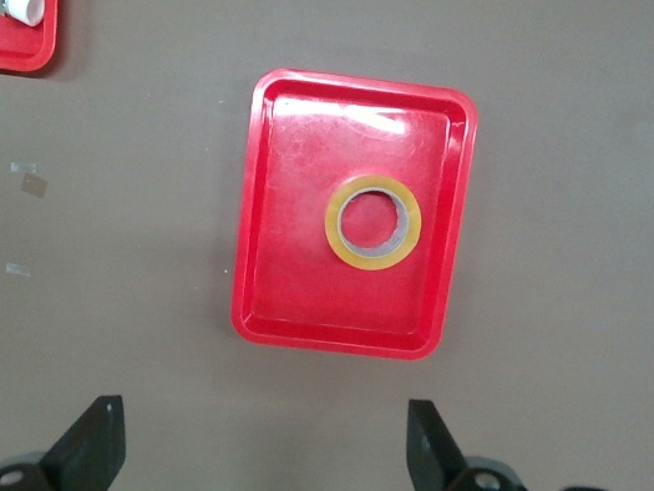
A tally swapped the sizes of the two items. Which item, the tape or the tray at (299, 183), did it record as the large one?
the tape
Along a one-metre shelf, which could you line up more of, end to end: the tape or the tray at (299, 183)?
the tape
